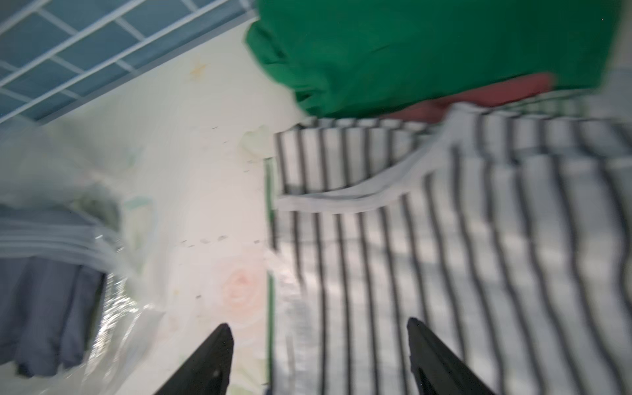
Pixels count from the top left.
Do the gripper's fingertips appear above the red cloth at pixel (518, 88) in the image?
No.
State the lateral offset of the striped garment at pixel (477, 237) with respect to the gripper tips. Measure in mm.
Should be 122mm right.
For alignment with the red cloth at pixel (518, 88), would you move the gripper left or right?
Right, I think.
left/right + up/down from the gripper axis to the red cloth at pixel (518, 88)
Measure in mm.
Go 161mm right and 85mm up.
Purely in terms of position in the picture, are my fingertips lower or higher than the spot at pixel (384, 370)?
The fingertips are higher in the picture.
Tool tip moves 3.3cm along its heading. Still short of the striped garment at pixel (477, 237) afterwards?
yes
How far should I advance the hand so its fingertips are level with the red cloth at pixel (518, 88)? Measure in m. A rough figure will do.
About 0.14m, forward only.
